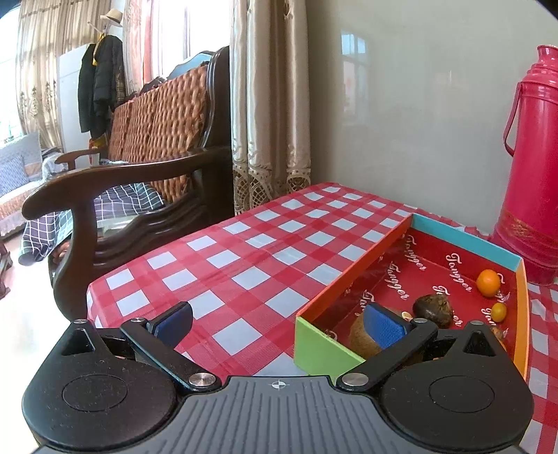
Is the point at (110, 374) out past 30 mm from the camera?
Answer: Yep
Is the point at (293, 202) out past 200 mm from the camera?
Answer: Yep
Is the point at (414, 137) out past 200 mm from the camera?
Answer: Yep
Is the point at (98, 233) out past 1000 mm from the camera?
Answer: Nope
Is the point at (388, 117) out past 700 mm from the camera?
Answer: Nope
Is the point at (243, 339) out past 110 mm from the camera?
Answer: Yep
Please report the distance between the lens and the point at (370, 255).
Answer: 227 mm
